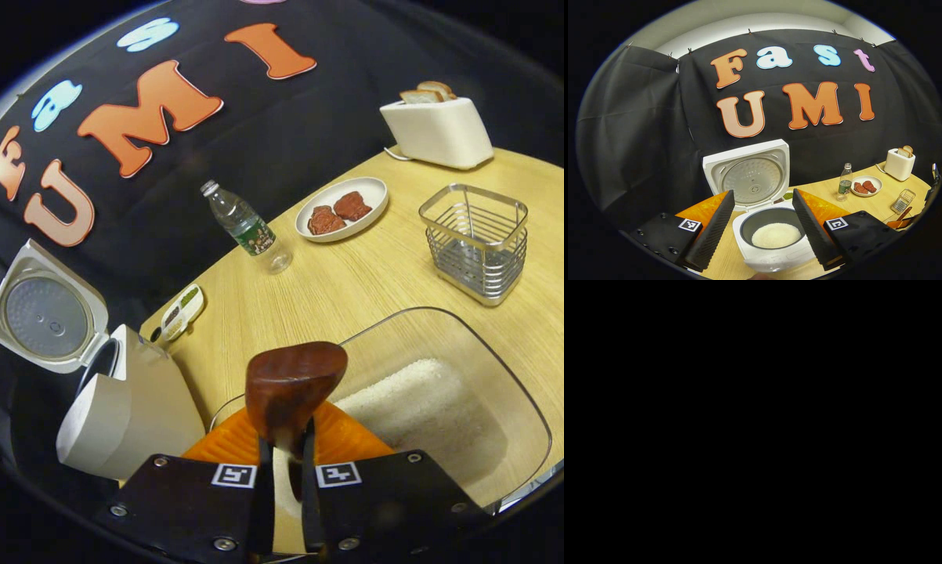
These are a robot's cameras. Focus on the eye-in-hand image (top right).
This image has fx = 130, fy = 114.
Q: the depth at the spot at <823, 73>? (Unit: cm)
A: Looks like 54.3 cm.
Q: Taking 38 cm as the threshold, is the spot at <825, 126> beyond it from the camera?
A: Yep.
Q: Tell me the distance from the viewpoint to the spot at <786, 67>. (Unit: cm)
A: Looks like 60.4 cm.
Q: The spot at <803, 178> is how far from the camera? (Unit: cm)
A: 68.7 cm from the camera.
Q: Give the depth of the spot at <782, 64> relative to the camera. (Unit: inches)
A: 23.9 in from the camera.
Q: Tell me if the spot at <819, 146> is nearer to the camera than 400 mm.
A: Nope.
